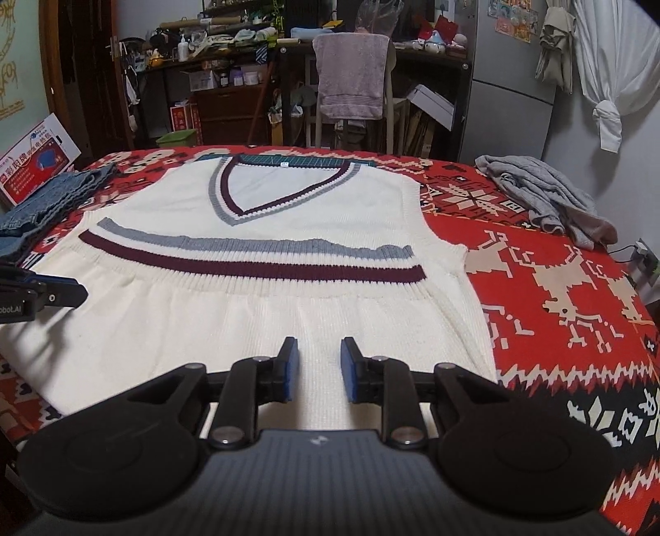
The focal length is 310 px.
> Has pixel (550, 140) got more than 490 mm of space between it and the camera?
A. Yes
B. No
A
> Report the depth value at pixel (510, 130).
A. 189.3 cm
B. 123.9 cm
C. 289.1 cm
B
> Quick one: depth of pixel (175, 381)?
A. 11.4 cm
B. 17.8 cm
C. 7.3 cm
C
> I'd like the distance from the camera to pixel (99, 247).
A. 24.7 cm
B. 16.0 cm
A
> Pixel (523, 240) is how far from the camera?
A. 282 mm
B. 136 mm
A
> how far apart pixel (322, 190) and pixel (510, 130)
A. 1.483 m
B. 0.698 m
A
